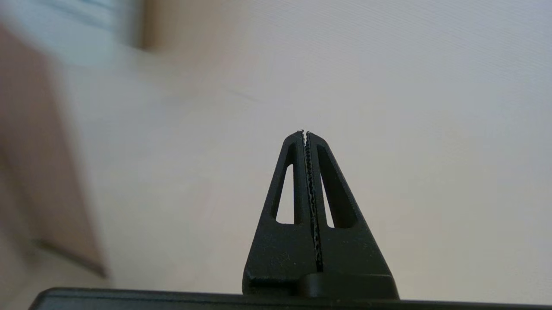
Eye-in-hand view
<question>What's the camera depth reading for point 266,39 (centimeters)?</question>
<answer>approximately 19.7 cm</answer>
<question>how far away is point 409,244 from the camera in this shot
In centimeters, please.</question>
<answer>approximately 29.6 cm</answer>
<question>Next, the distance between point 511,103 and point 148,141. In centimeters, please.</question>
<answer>approximately 31.1 cm</answer>
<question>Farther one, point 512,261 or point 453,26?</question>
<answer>point 512,261</answer>
